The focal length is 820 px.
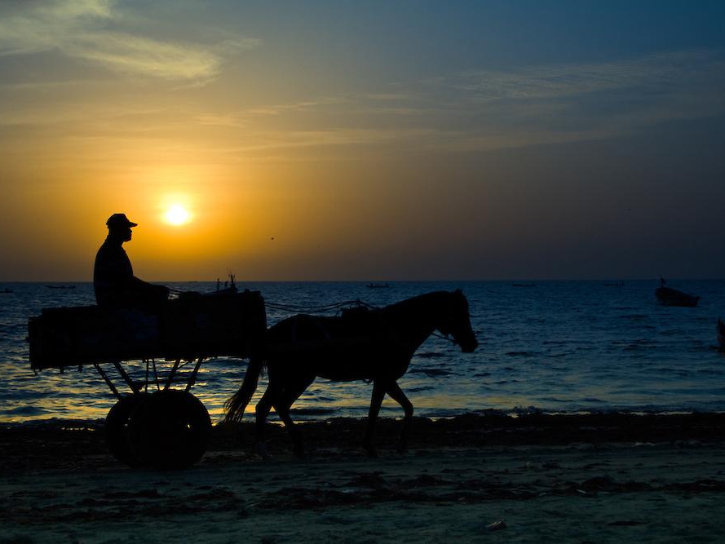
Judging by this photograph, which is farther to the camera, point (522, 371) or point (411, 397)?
point (522, 371)

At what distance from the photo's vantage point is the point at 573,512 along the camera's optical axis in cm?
767

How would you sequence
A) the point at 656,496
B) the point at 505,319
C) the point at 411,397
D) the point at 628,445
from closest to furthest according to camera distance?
the point at 656,496, the point at 628,445, the point at 411,397, the point at 505,319

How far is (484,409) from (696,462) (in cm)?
857

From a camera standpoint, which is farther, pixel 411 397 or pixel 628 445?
pixel 411 397

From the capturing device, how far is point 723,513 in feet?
25.0

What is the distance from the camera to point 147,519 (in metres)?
7.63

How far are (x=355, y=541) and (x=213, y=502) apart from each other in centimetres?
220

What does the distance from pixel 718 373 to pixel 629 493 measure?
21808 mm

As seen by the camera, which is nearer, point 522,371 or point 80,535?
point 80,535

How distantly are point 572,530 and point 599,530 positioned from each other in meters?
0.22

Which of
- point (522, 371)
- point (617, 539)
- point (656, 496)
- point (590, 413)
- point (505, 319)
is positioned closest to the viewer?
point (617, 539)

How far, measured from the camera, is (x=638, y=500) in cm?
826

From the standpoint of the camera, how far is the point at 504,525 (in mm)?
7102

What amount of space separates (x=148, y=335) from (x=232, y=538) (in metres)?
3.89

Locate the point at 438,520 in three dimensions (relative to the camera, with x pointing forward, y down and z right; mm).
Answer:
(7397, 2231, 680)

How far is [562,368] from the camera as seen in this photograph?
3043 cm

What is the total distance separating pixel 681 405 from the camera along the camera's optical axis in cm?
2032

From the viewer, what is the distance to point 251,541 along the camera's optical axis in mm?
6782

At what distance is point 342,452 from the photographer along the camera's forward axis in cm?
1269

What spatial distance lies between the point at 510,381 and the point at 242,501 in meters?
18.8

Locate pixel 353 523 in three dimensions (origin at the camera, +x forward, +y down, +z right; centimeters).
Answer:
(734, 224, -8)

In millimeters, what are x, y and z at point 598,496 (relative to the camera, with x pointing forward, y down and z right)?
(8477, 2304, 2421)
